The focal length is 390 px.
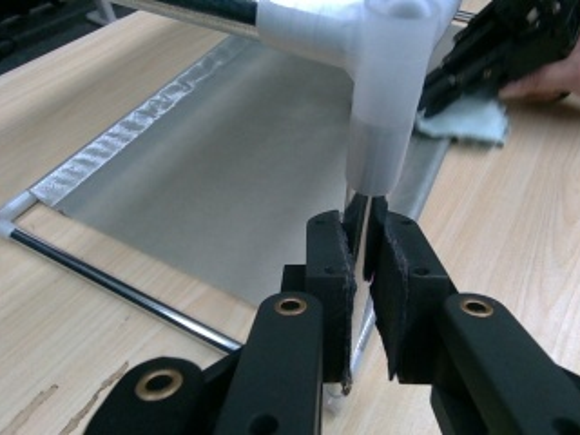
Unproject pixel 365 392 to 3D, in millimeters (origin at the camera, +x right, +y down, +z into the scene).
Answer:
(42, 96, 213)

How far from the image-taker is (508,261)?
25.7 cm

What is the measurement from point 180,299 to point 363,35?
221mm

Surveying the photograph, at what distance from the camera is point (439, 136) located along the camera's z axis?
1.106 feet

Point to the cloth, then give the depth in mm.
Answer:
(470, 122), 328 mm

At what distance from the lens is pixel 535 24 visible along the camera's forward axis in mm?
272

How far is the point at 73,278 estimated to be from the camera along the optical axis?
0.270 metres

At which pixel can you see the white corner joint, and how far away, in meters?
[385,93], 0.072 meters

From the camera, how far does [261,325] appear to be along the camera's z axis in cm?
6.6

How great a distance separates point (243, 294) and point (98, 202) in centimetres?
14.2

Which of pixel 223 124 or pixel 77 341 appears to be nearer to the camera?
pixel 77 341

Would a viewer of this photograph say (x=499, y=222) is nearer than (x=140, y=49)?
Yes

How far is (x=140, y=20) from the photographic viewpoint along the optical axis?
49.4 cm

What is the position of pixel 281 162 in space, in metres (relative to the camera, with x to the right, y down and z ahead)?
(-0.006, -0.046, 0.329)

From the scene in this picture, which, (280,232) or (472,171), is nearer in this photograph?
(280,232)

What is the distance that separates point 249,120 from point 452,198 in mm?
192

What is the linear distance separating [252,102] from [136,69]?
14.0 cm

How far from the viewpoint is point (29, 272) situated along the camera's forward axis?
0.275m

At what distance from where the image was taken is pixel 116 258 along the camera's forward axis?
27.9 centimetres
